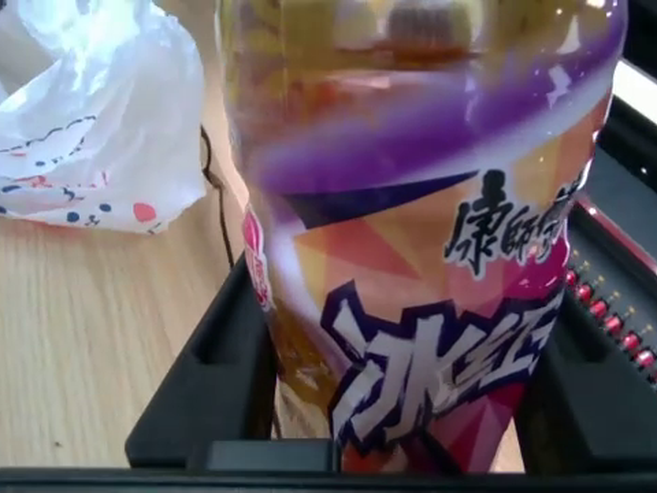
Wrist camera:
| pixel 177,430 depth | 3 in |
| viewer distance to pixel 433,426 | 3 in |
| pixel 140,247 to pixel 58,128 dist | 6 in |
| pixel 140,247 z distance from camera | 16 in |
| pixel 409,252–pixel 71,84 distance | 11 in |
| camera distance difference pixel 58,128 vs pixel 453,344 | 8 in |
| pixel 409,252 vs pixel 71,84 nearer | pixel 409,252 |
